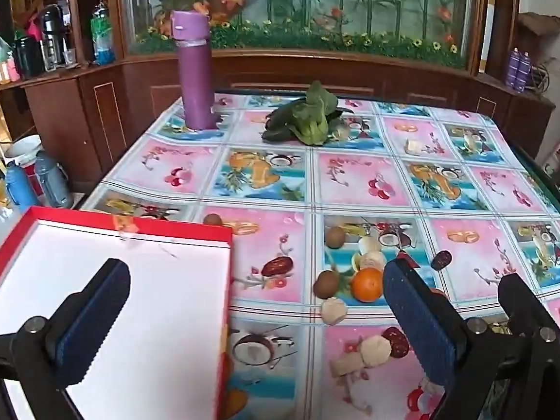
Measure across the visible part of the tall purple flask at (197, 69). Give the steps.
Physical span ≈ 5.8 cm
Edge pixels: (178, 71), (211, 68)
Span in the image = √((211 - 178)² + (71 - 68)²) = 33 px
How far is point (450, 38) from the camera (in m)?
1.152
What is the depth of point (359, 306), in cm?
24.8
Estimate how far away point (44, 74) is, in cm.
124.4
